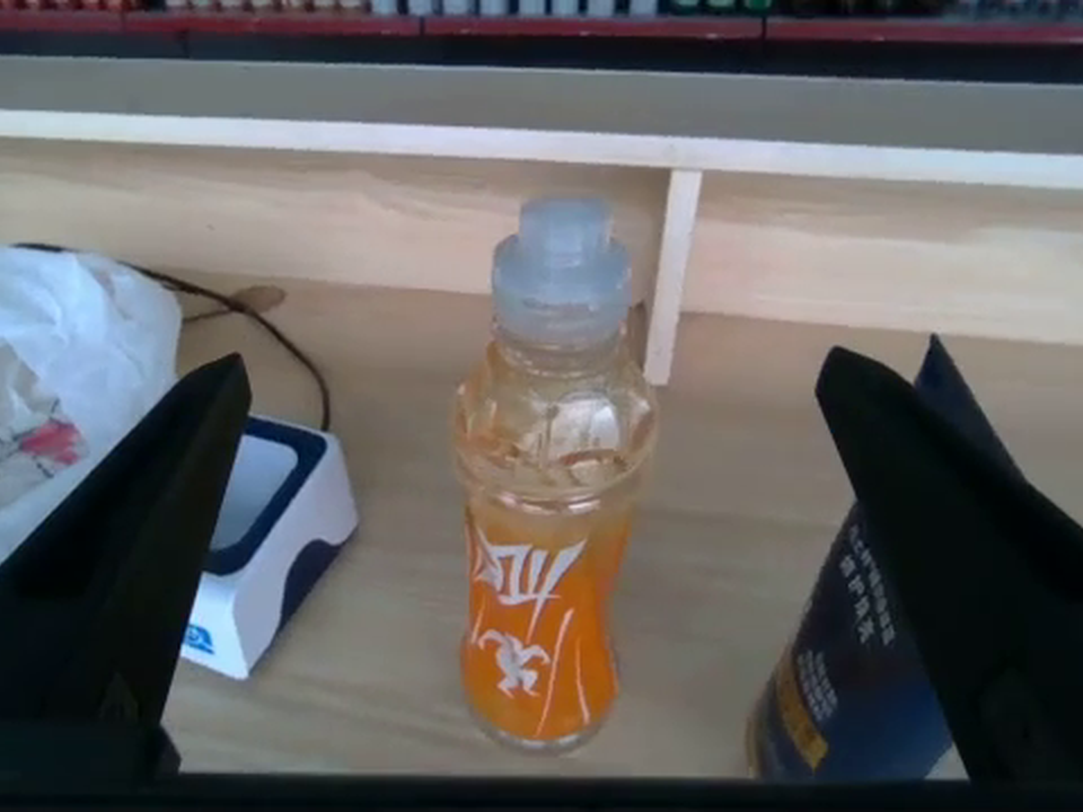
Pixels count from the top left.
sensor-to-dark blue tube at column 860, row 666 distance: 22.2 cm.
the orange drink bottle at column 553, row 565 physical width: 5.8 cm.
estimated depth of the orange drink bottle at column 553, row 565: 24.5 cm.
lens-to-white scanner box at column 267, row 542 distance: 33.7 cm.
